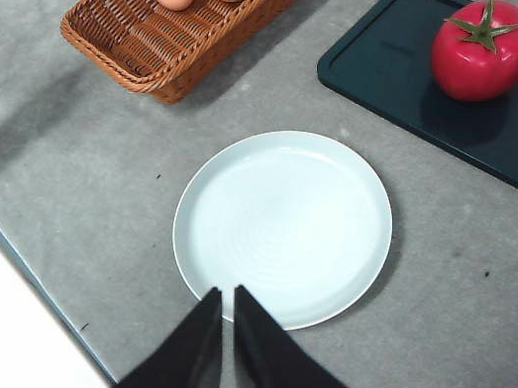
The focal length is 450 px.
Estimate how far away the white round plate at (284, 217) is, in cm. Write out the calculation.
Actual span ≈ 18.3 cm
Opposite edges: (176, 211), (388, 245)
Apparent span = sqrt((388 - 176)^2 + (245 - 211)^2) = 215 px
Distance = focal length * actual span / apparent span = 450 * 18.3 / 215 = 38.3 cm
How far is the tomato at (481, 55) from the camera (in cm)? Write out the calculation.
Actual span ≈ 8.1 cm
Opposite edges: (481, 1), (481, 100)
Apparent span = 100 - 1 = 99 px
Distance = focal length * actual span / apparent span = 450 * 8.1 / 99 = 36.8 cm
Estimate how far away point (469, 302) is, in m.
0.327
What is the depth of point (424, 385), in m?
0.308
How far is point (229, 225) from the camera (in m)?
0.402
